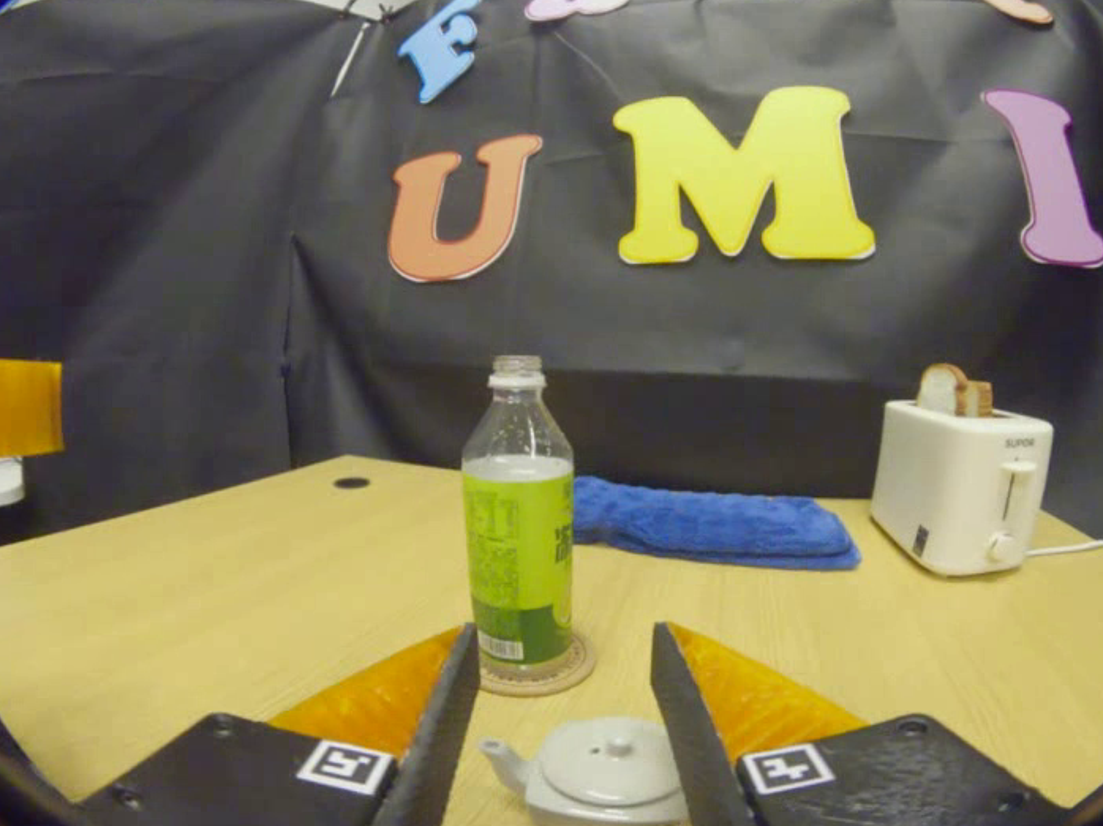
- the bottle width (real): 0.057 m
- the bottle depth estimate: 0.259 m
- the coaster or the white toaster in front: The coaster
